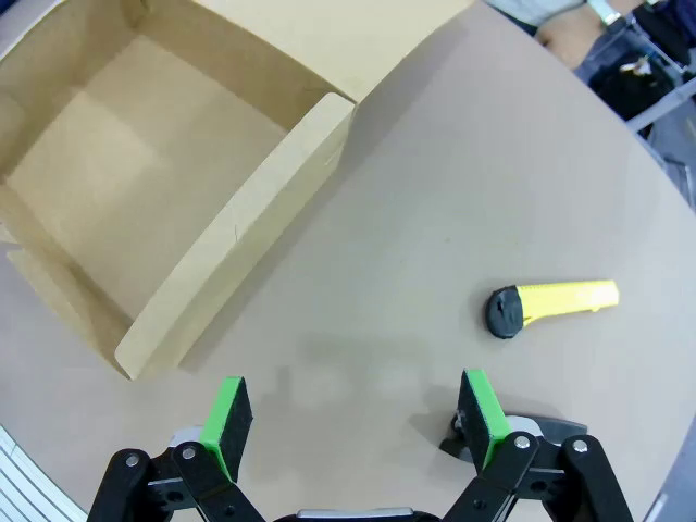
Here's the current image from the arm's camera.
How far into the scene is the point at 277,121, counting from the camera (centimetres)?
27.4 cm.
How far off is the point at 431,271 from whoever took this picture (centimetres)?
27.9 cm.
Compute the depth of the point at 197,99 in camera coordinates. [centimetres]
27.2 cm.
How far away does the point at 370,307 sit from the point where this was shot (centimetres)?
26.8 cm.
What's the depth to the point at 347,225 (centimetres)?
27.4 cm.
